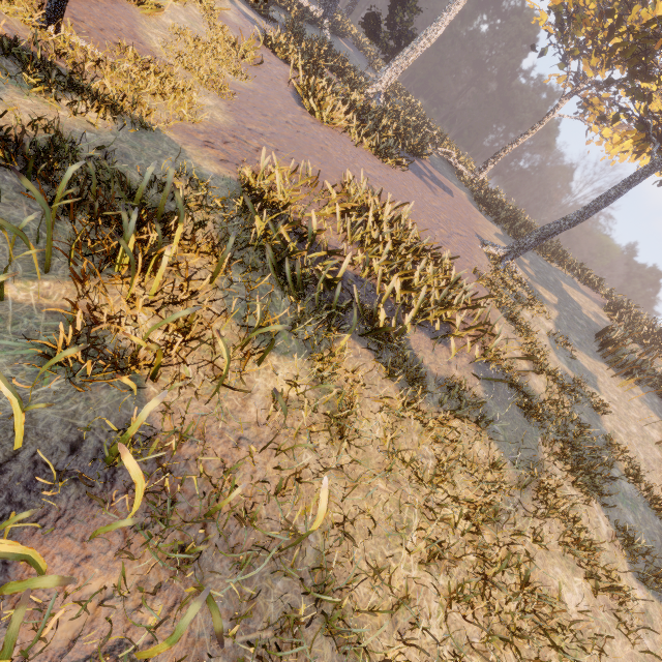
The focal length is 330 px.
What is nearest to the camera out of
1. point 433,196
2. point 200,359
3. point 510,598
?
point 200,359

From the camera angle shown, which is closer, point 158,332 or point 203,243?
point 158,332

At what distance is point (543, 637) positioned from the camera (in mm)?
4164

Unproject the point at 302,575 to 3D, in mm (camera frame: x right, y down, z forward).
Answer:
(-274, 2353, 3184)

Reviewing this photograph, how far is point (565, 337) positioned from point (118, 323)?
15165mm

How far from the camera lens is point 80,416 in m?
2.94

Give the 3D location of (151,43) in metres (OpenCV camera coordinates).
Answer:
(-5.21, -8.33, 9.61)

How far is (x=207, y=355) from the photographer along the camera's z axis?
4.07 metres

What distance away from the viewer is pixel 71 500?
8.46ft

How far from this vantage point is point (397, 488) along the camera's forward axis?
4281 millimetres

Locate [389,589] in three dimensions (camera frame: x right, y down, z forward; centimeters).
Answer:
(63, 279, 358)

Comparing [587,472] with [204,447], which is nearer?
[204,447]

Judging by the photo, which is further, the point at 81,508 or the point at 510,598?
the point at 510,598

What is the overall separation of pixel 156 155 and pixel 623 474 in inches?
516

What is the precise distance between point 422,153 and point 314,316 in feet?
76.5

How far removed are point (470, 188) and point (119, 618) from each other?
29.8 meters

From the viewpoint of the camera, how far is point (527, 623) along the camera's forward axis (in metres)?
4.06

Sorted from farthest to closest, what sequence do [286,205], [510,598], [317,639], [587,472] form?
[587,472] > [286,205] > [510,598] > [317,639]

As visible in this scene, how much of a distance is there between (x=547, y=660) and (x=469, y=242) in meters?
14.7

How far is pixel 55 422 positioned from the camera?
2.81 metres

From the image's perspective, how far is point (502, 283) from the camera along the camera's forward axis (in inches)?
558

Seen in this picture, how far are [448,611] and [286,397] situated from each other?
3.08 meters

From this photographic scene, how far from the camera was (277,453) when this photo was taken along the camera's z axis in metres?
3.82
